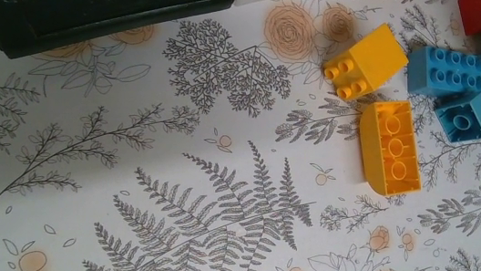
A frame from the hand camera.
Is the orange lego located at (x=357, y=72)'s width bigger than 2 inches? nope
